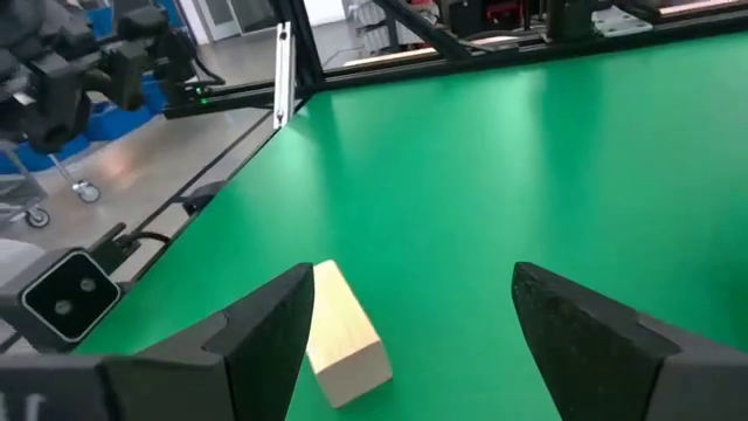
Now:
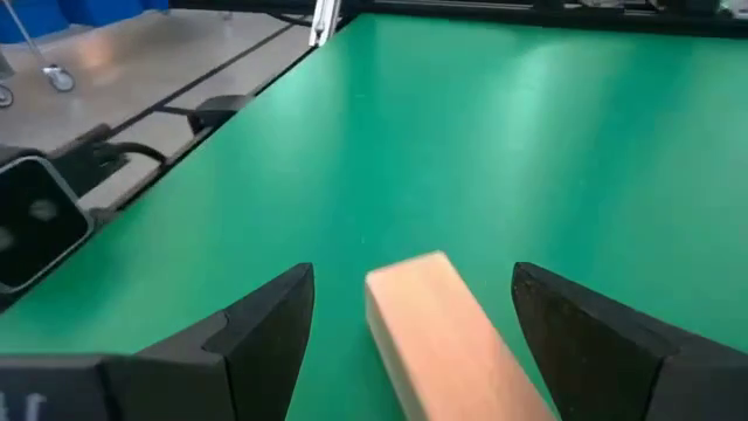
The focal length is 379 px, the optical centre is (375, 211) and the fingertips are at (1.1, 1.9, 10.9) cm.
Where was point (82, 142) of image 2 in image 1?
[107, 237]
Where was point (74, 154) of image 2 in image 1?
[103, 247]
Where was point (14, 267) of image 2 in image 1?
[72, 325]
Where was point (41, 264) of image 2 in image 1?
[88, 322]
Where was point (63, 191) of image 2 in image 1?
[100, 271]
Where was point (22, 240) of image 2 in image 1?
[76, 306]
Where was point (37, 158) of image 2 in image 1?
[82, 252]
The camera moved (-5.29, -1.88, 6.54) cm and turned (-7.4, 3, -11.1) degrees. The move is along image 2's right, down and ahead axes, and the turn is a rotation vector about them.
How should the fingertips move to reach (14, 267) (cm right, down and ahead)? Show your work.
In image 1: (72, 325)
Lens distortion: small
Without the rotation = (72, 325) rotated by (7.4, -3, 11.1) degrees = (33, 214)
Disparity in y = 214 − 267 = -53 px
Pixels from centre = 214 − 211 = 3 px
Depth = (focal length × move down − pixels from centre × move ahead) ÷ disparity = (379 × (-1.88) − 3 × 6.54) ÷ (-53) = (-712.52 − 19.62) ÷ (-53) = -732.14 ÷ (-53) = 13.8 cm
Right of the camera ≈ -13.3 cm
Down from the camera ≈ 2.1 cm
From the fingertips = (right, down, depth) − fingertips = (-13.3, 2.1, 13.8) − (1.1, 1.9, 10.9) = (-14.4, 0.2, 2.9) cm
Would the fingertips close on that exact spot? no
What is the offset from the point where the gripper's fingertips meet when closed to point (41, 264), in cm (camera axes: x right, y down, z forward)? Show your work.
In image 1: (88, 322)
Lens distortion: small
Without the rotation = (88, 322) rotated by (7.4, -3, 11.1) degrees = (50, 215)
Disparity in y = 215 − 264 = -49 px
Pixels from centre = 215 − 211 = 4 px
Depth = (focal length × move down − pixels from centre × move ahead) ÷ disparity = (379 × (-1.88) − 4 × 6.54) ÷ (-49) = (-712.52 − 26.16) ÷ (-49) = -738.68 ÷ (-49) = 15.1 cm
Right of the camera ≈ -13.5 cm
Down from the camera ≈ 2.2 cm
From the fingertips = (right, down, depth) − fingertips = (-13.5, 2.2, 15.1) − (1.1, 1.9, 10.9) = (-14.6, 0.3, 4.2) cm
Would the fingertips close on that exact spot? no
